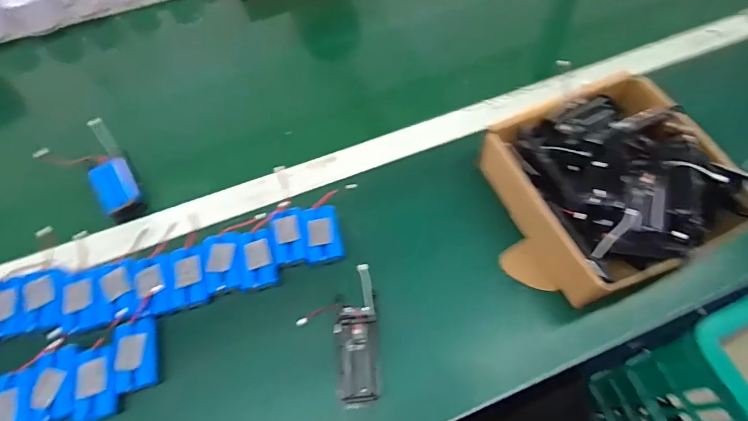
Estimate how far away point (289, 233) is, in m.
0.460
